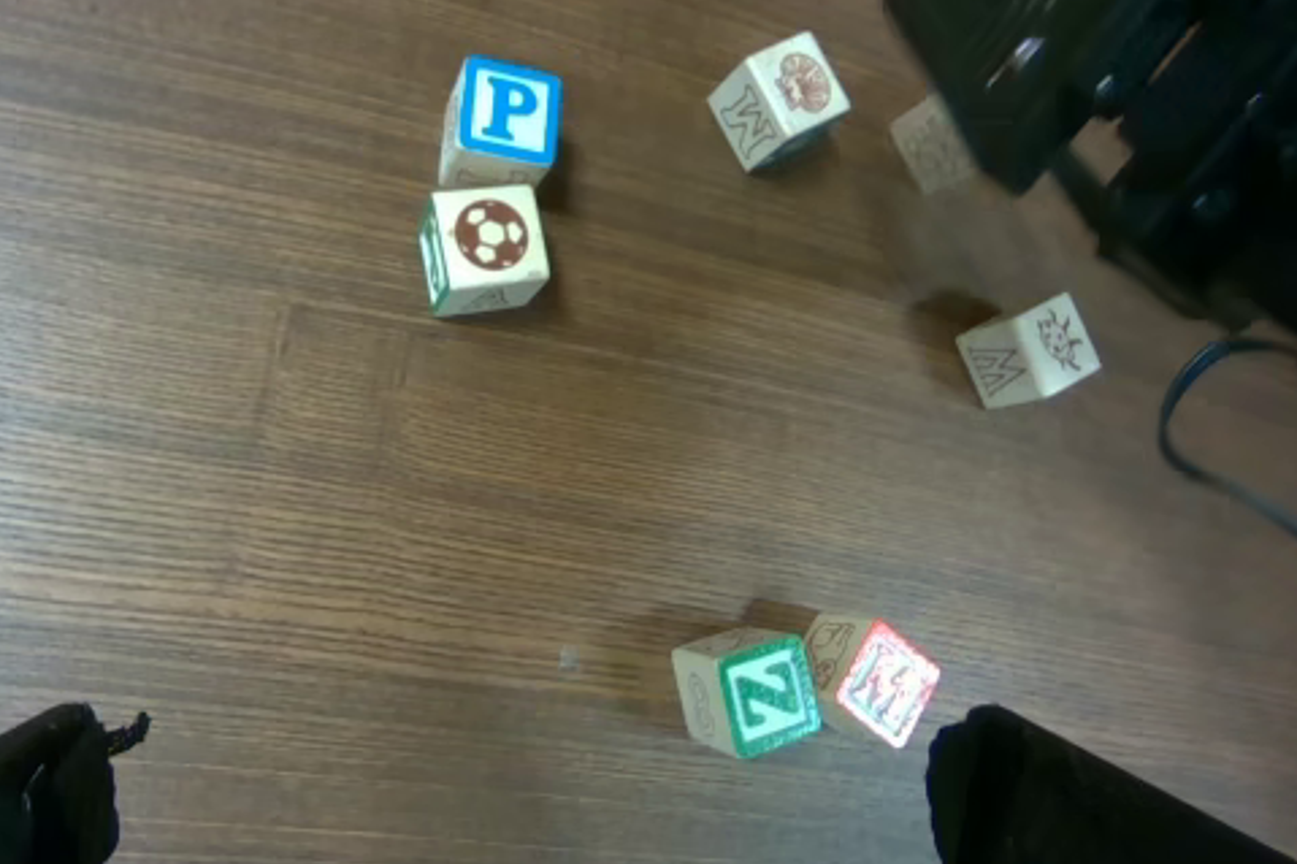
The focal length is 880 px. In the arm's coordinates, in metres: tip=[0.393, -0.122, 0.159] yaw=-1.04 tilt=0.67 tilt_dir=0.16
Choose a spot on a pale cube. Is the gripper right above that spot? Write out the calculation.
Pale cube: pixel (1027, 353)
Spot straight below the gripper: (368, 647)
Offset right in the image ≈ 0.220 m
Offset up in the image ≈ 0.099 m
Image right, in the arm's axes = (cos(yaw), sin(yaw)) = (cos(-1.04), sin(-1.04)) = (0.506, -0.862)
Image up, in the arm's axes = (-sin(yaw), cos(yaw)) = (0.862, 0.506)
Move = offset right × image right + offset up × image up = 0.220 × (0.506, -0.862) + 0.099 × (0.862, 0.506) = (0.197, -0.140) m
New position = tip + move = (0.393, -0.122) + (0.197, -0.140) = (0.590, -0.262) m
Distance to move = √(0.197² + (-0.140)²) = 0.242 m
Lined up (within 0.02 m)? 0.242 ≥ 0.02, so no
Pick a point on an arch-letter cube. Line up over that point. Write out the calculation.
Arch-letter cube: pixel (502, 112)
Spot straight below the gripper: (368, 647)
Offset right in the image ≈ 0.030 m
Offset up in the image ≈ 0.156 m
Image right, in the arm's axes = (cos(yaw), sin(yaw)) = (cos(-1.04), sin(-1.04)) = (0.506, -0.862)
Image up, in the arm's axes = (-sin(yaw), cos(yaw)) = (0.862, 0.506)
Move = offset right × image right + offset up × image up = 0.030 × (0.506, -0.862) + 0.156 × (0.862, 0.506) = (0.150, 0.053) m
New position = tip + move = (0.393, -0.122) + (0.150, 0.053) = (0.543, -0.069) m
Distance to move = √(0.150² + 0.053²) = 0.159 m
Already lined up (within 0.02 m)? 0.159 ≥ 0.02, so no
